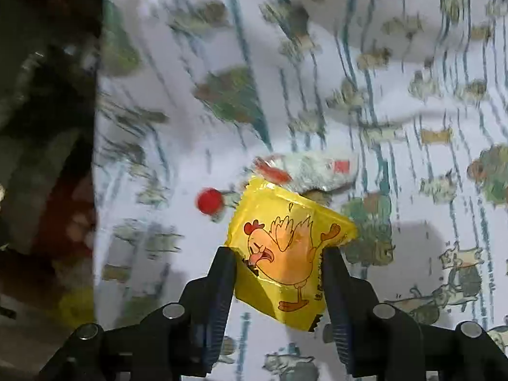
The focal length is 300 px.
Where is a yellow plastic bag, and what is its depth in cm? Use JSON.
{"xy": [279, 233], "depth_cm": 12.2}
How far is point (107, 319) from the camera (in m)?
0.28
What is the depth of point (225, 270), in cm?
9.9
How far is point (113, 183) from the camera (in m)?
0.37
